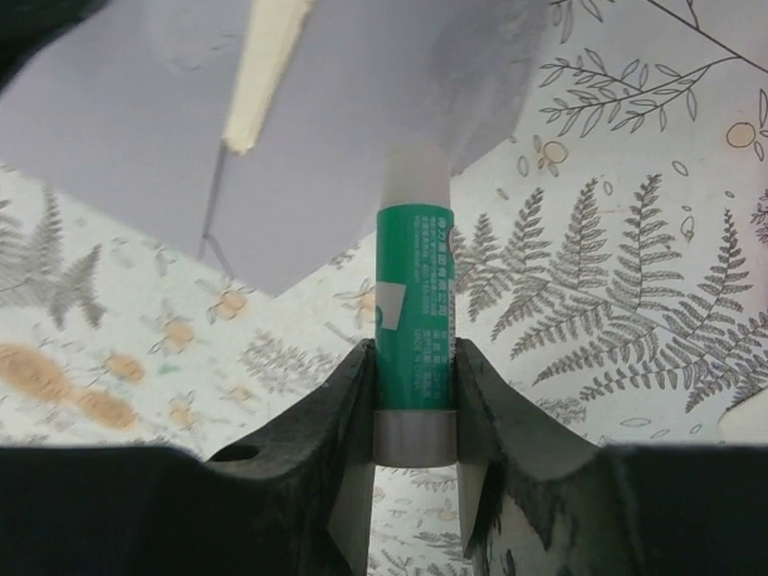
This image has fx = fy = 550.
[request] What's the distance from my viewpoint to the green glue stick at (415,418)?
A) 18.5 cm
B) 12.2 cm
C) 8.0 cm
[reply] B) 12.2 cm
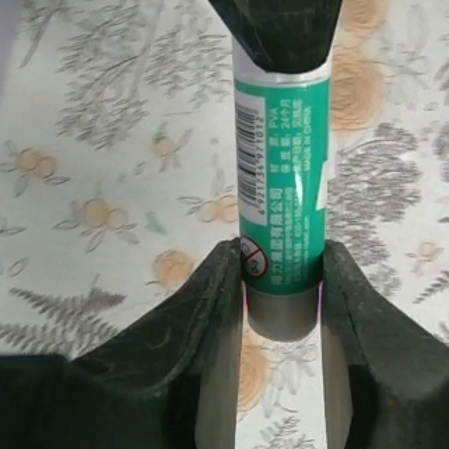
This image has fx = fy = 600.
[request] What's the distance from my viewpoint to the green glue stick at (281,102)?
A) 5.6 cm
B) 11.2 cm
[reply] B) 11.2 cm
